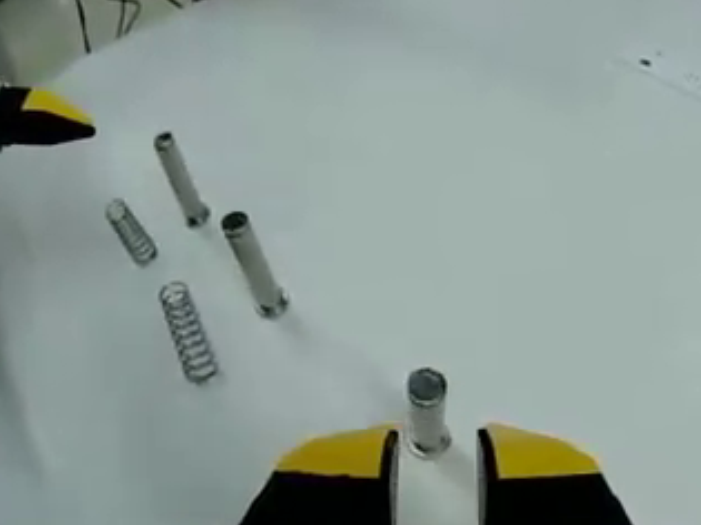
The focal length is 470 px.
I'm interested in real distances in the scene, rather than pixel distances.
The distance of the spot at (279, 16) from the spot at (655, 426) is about 499 millimeters.
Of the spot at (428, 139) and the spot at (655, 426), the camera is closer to the spot at (655, 426).
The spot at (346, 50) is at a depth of 388 millimeters.
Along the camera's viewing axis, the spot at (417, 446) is 169 millimeters out.
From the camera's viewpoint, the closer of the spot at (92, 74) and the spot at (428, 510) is the spot at (428, 510).
